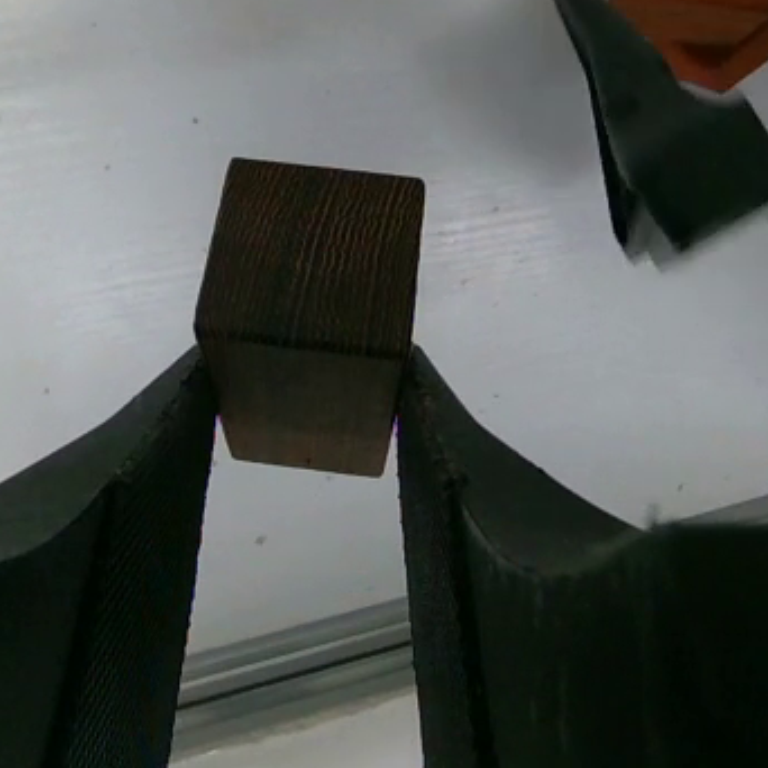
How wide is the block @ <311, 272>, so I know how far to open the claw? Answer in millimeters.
29
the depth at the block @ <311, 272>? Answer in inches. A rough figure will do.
5
